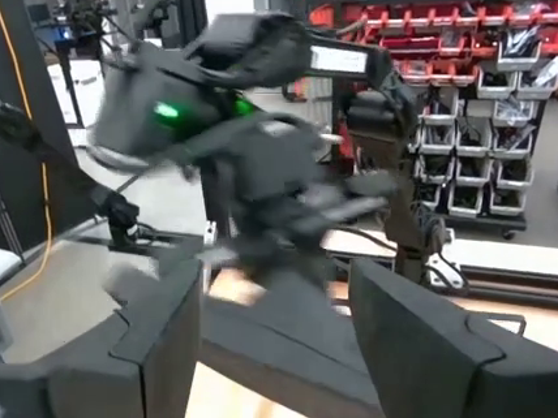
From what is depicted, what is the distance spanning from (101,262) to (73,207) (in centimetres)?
49.4

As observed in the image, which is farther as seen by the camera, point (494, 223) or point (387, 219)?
point (494, 223)

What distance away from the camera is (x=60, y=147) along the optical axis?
96.07 inches

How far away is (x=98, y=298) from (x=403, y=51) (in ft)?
6.583

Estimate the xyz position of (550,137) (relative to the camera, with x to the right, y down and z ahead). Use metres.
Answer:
(2.171, -0.580, 3.613)

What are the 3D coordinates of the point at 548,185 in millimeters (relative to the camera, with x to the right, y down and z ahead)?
(1723, -153, 2897)

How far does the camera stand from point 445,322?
73 mm

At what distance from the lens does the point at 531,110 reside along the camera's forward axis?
208.2cm

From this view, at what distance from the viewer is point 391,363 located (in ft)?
0.281

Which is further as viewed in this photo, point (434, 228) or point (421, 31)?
point (421, 31)

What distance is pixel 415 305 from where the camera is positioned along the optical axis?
0.263ft

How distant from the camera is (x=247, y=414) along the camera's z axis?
577mm

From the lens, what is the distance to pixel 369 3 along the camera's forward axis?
6.976 ft

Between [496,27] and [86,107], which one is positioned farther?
[86,107]

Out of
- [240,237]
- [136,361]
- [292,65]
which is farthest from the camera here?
[292,65]

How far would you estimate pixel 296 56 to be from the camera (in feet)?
1.074

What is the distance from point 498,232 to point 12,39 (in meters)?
2.786

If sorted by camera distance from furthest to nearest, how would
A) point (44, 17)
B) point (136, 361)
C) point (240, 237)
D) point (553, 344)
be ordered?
point (44, 17) → point (553, 344) → point (240, 237) → point (136, 361)

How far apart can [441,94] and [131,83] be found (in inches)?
87.10

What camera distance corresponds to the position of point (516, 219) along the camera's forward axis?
7.574 feet

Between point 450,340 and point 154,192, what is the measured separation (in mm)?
3268

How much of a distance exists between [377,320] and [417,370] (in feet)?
0.052

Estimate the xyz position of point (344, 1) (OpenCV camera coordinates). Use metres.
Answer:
(0.366, -1.178, 2.421)
